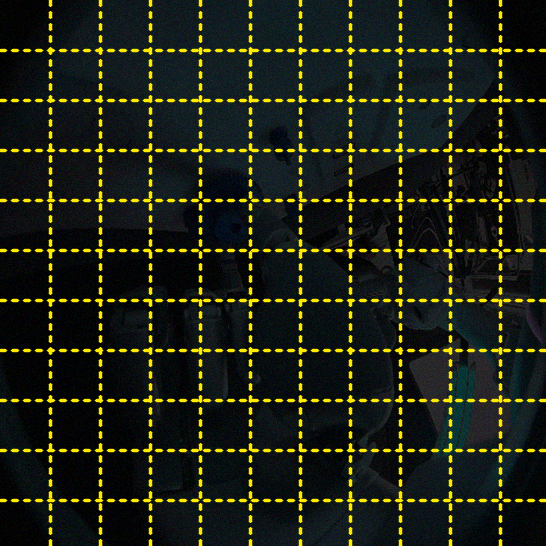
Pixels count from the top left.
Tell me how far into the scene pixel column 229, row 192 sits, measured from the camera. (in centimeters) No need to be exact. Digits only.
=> 12
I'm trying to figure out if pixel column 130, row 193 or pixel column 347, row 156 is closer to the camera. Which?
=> pixel column 130, row 193
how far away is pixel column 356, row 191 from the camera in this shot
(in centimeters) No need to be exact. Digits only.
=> 26
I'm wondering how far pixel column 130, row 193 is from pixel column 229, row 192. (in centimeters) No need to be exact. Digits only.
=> 8
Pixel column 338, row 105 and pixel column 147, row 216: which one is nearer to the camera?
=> pixel column 338, row 105
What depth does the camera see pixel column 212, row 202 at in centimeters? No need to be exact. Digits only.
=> 12
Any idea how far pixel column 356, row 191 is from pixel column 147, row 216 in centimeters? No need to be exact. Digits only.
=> 33
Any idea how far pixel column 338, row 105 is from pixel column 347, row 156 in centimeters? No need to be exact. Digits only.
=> 7
